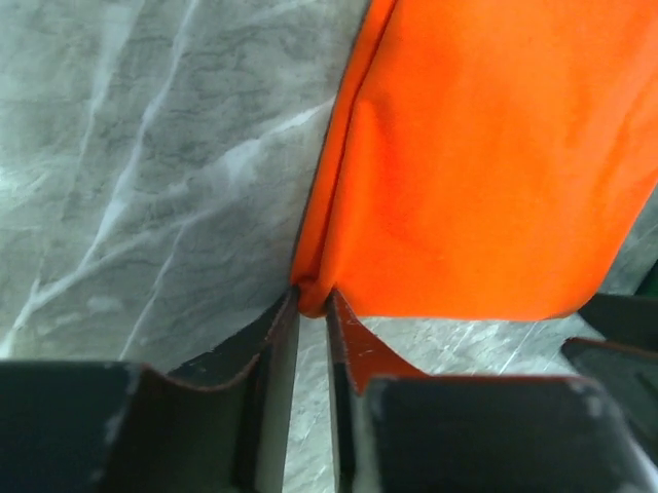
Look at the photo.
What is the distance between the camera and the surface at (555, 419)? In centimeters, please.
Looks like 3.1 cm.
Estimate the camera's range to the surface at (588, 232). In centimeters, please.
22.2 cm, roughly.
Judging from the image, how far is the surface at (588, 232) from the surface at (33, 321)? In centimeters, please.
About 25.4 cm apart.
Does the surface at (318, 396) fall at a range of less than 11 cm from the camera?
No.
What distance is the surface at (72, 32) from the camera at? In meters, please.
Depth: 0.085 m.
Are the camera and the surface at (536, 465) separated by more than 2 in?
No.
